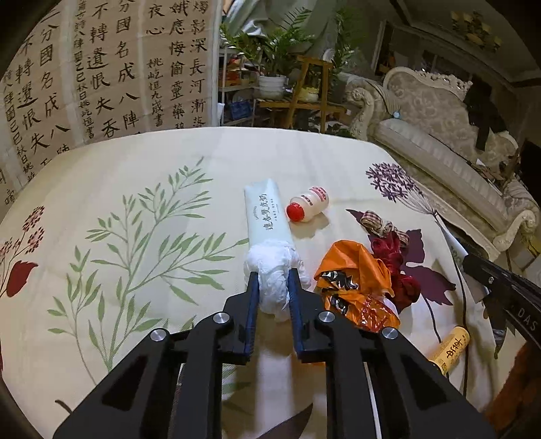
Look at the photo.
**Question:** What distance is the spot at pixel column 379, row 218 from the camera at? Answer in a sentence.
**Answer:** The depth of the spot at pixel column 379, row 218 is 7.5in.

**Question:** Give me the range from the camera to the spot at pixel column 360, row 137. Answer in a sentence.
**Answer:** The z-distance from the camera to the spot at pixel column 360, row 137 is 54.4in.

**Question:** whats closer to the camera the spot at pixel column 398, row 98 or the spot at pixel column 202, row 289
Answer in a sentence.
**Answer:** Looking at the spot at pixel column 398, row 98 and the spot at pixel column 202, row 289, the camera sits closer to the spot at pixel column 202, row 289.

**Question:** From this vantage point, how far off is the spot at pixel column 134, row 259? Answer in a sentence.
**Answer:** Relative to the camera, the spot at pixel column 134, row 259 sits at a depth of 5.6in.

